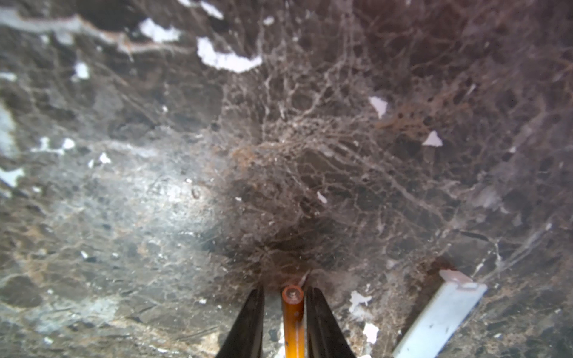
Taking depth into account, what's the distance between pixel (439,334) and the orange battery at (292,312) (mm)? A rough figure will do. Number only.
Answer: 84
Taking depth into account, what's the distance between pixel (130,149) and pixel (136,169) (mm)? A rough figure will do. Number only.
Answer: 7
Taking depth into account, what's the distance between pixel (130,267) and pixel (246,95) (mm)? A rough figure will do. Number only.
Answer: 85
